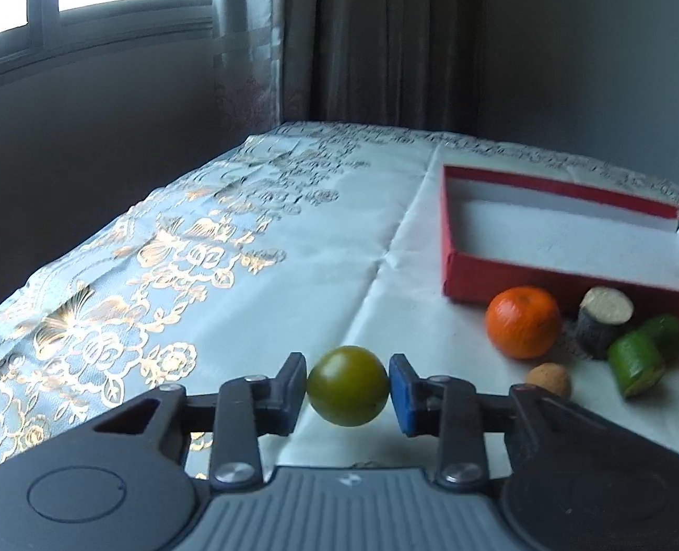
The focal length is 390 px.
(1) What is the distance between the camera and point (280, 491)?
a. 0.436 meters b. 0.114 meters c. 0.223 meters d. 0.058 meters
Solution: d.
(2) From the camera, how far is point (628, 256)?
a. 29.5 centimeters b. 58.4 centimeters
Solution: a.
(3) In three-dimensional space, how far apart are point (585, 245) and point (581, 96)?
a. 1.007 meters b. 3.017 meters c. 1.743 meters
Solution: a.
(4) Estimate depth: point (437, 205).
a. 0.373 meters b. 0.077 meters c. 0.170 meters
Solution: a.
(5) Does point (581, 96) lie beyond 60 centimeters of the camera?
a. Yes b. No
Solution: a.
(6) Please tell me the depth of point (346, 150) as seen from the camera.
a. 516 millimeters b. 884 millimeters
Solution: a.
